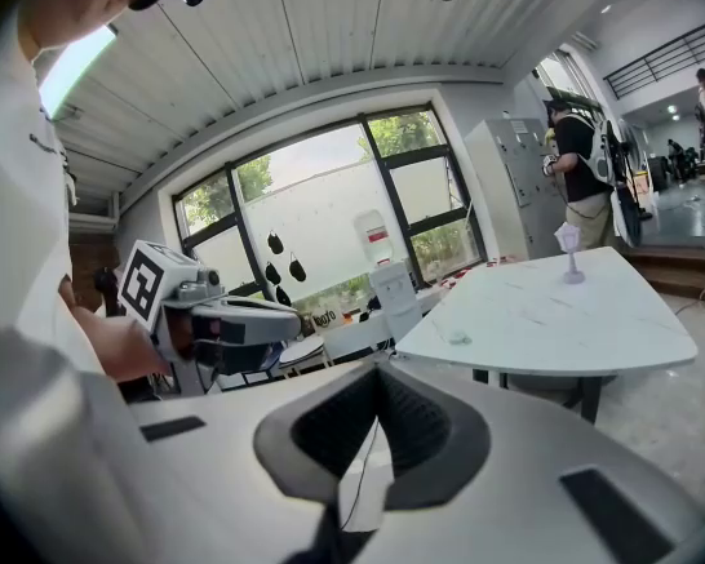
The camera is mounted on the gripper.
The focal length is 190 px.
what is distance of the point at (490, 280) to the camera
72.1 cm
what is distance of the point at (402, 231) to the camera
205.9 cm
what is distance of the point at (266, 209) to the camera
211.5 cm
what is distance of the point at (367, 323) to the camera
192.3 cm
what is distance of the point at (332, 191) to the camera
208.4 cm
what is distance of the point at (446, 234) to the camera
216.3 cm
